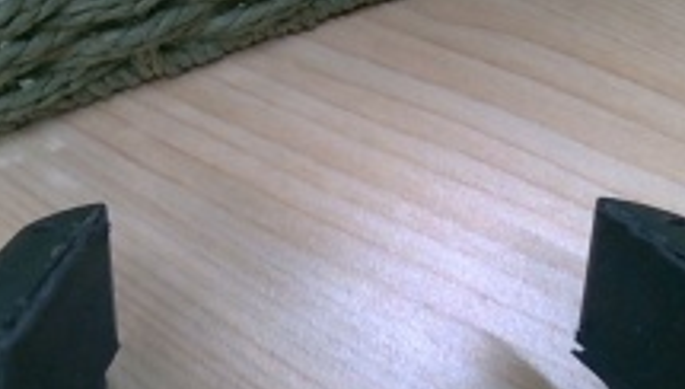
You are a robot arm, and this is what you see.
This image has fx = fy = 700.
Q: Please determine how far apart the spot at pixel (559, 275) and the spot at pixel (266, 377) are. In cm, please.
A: approx 5.5cm
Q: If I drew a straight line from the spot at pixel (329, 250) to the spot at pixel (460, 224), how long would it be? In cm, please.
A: The distance is about 2.5cm.
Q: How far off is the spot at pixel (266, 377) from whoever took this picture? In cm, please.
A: 10.8cm or so.
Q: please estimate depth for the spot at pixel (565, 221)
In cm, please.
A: Looks like 13.2cm.
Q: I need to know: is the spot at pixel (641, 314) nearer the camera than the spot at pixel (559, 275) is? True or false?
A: true
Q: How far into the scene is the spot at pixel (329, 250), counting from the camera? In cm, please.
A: I'd say 12.2cm.
